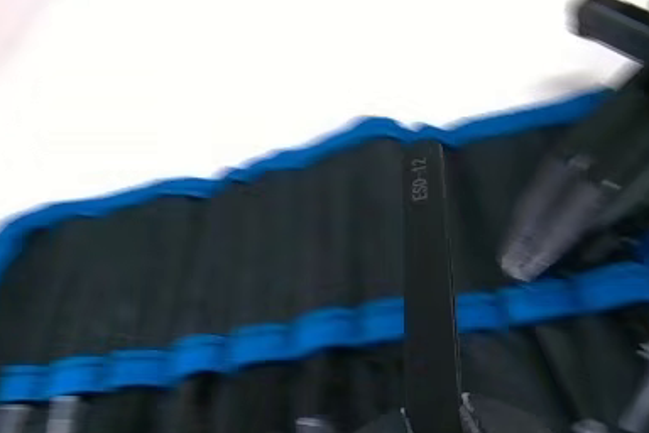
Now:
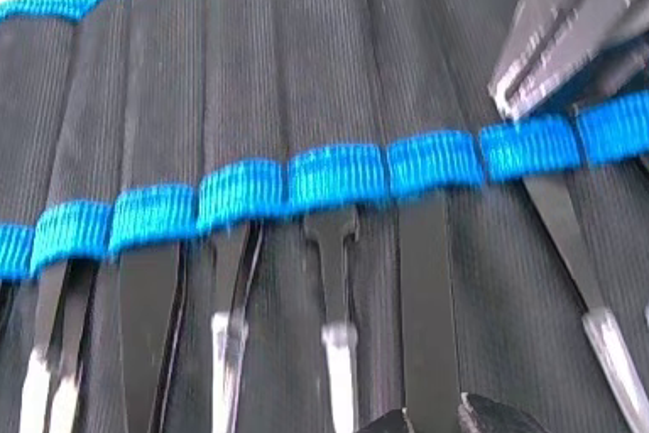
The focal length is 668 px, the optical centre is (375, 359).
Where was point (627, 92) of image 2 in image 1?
[609, 263]
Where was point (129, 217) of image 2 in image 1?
[241, 346]
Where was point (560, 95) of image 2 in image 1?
[556, 265]
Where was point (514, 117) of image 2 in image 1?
[524, 280]
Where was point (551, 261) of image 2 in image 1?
[548, 382]
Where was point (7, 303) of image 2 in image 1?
[152, 405]
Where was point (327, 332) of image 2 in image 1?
hidden
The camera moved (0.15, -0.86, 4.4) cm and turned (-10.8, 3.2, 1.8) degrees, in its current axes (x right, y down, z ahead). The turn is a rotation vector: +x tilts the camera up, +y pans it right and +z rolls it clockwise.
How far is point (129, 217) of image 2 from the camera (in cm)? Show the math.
Same point in image 1: (241, 346)
Lens distortion: small
Corrected for the turn = (241, 346) rotated by (10.8, -3.2, -1.8) degrees = (196, 222)
Shift in x = 196 - 129 = 67 px
Pixels from centre = 196 - 375 = -179 px
Depth = (focal length * move right - pixels from centre * move ahead) / shift = (668 * 0.15 - (-179) * 4.4) / 67 = (100.2 - (-787.6)) / 67 = 887.8 / 67 = 13.3 cm
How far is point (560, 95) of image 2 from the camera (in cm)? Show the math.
Same point in image 1: (556, 265)
Lens distortion: small
Corrected for the turn = (556, 265) rotated by (10.8, -3.2, -1.8) degrees = (519, 128)
Shift in x = 519 - 560 = -41 px
Pixels from centre = 519 - 375 = 144 px
Depth = (focal length * move right - pixels from centre * move ahead) / shift = (668 * 0.15 - 144 * 4.4) / (-41) = (100.2 - 633.6) / (-41) = -533.4 / (-41) = 13.0 cm
